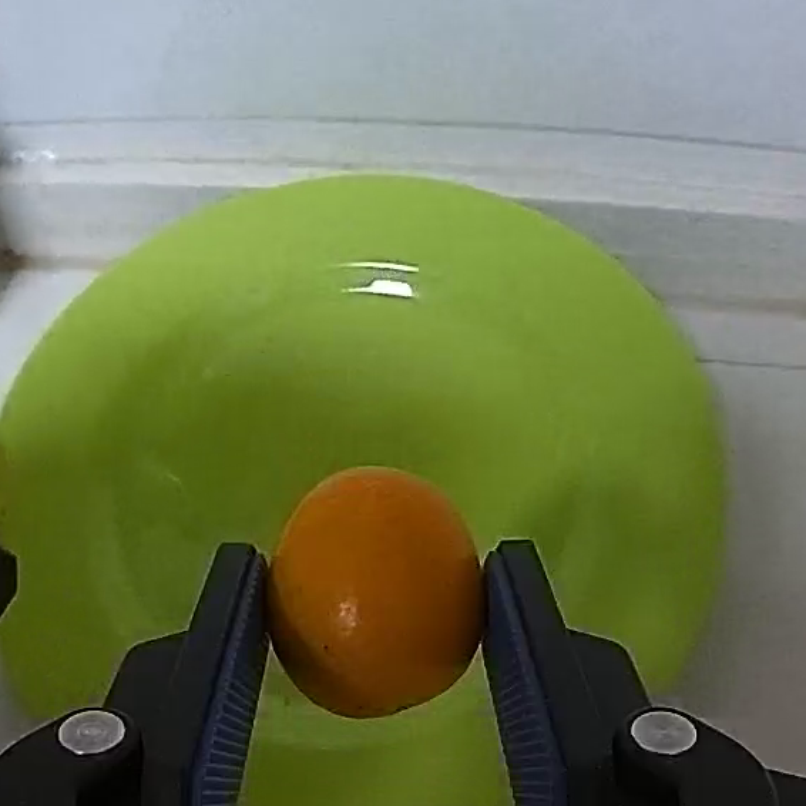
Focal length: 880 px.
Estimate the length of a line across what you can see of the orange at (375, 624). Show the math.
True span ~ 3.4 cm
Edge pixels: (375, 467), (375, 718)
Span in the image = 718 - 467 = 251 px
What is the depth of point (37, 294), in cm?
35.4
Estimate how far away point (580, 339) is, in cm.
27.4
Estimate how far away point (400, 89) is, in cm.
29.7
